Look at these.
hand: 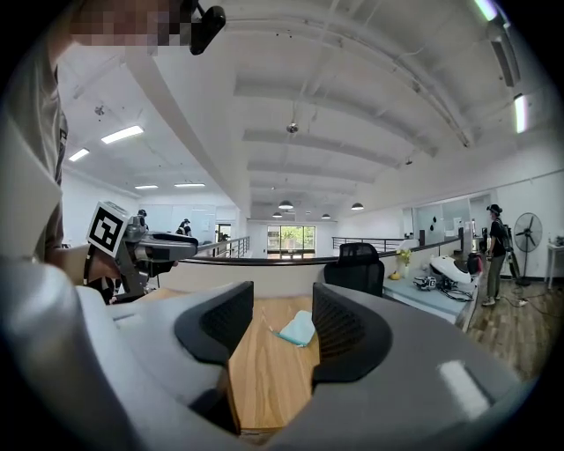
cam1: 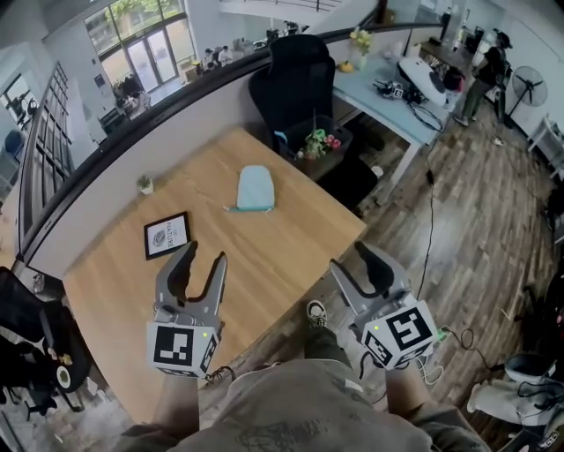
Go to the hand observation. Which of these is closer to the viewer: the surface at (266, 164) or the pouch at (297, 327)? The pouch at (297, 327).
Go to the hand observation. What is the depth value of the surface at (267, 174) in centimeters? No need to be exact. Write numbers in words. Five hundred sixteen centimetres.
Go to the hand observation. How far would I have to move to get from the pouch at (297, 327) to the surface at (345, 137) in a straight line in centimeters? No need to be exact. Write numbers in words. Four hundred fifteen centimetres.
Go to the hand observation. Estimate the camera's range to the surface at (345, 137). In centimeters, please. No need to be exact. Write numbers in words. Three hundred nine centimetres.
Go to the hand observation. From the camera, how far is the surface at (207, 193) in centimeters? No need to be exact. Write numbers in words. Five hundred twenty-nine centimetres.
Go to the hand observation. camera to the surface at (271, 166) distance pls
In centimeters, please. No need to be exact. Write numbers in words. Four hundred sixty-six centimetres.
